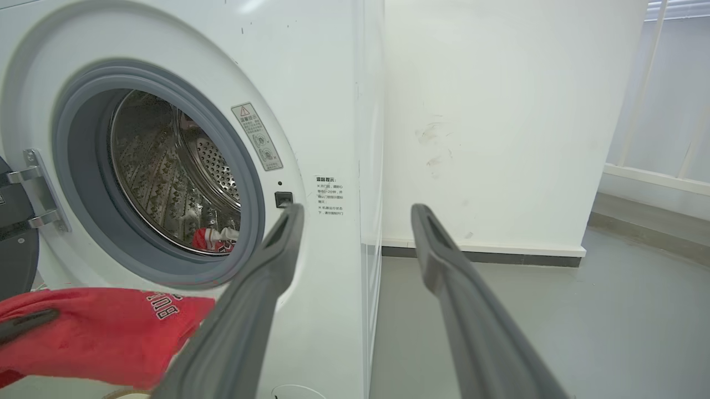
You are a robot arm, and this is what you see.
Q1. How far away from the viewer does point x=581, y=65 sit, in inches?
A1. 29 in

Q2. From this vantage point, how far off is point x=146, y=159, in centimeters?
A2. 66 cm

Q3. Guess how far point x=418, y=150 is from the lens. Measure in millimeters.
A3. 892 mm

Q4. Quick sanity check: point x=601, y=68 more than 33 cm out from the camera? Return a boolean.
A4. true

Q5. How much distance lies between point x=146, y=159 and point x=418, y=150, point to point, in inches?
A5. 30 in

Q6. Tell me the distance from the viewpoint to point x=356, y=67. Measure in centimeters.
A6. 26 cm

